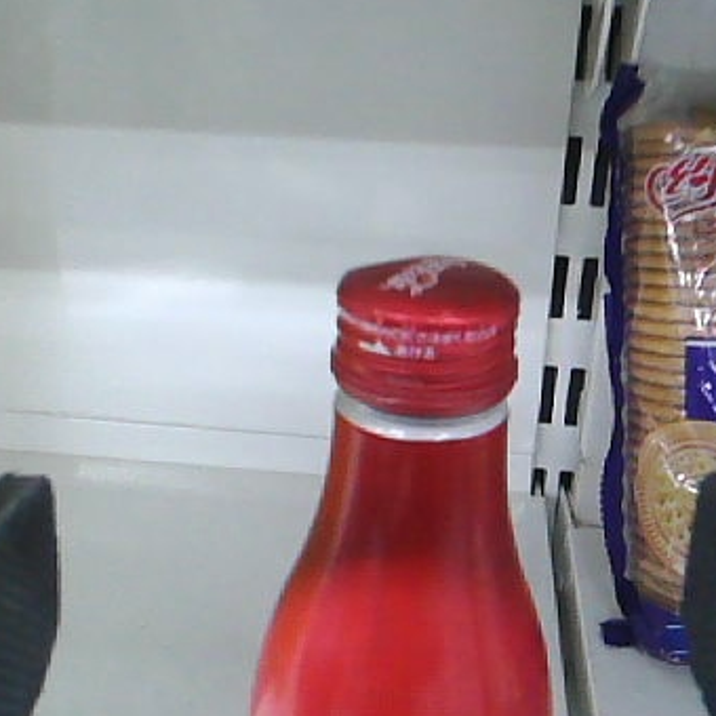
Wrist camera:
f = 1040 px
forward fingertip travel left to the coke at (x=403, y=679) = 21 millimeters
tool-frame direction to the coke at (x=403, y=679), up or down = down
